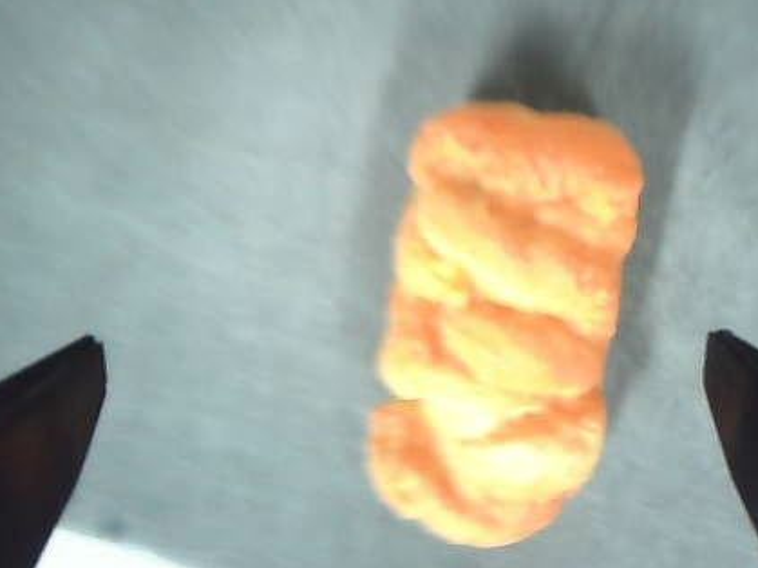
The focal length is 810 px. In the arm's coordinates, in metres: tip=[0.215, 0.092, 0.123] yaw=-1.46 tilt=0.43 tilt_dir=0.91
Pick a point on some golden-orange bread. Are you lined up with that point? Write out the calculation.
Golden-orange bread: pixel (507, 322)
Spot straight below the gripper: (492, 275)
Gap right in the picture ≈ 0.003 m
Gap up in the picture ≈ -0.010 m
Picture right, in the arm's axes = (cos(yaw), sin(yaw)) = (cos(-1.46), sin(-1.46)) = (0.111, -0.994)
Picture up, in the arm's axes = (-sin(yaw), cos(yaw)) = (0.994, 0.111)
Move = gap right × picture right + gap up × picture up = 0.003 × (0.111, -0.994) + (-0.010) × (0.994, 0.111) = (-0.010, -0.004) m
New position = tip + move = (0.215, 0.092) + (-0.010, -0.004) = (0.205, 0.088) m
Length of the move = √((-0.010)² + (-0.004)²) = 0.011 m
Lined up (within 0.02 m)? 0.011 < 0.02, so yes
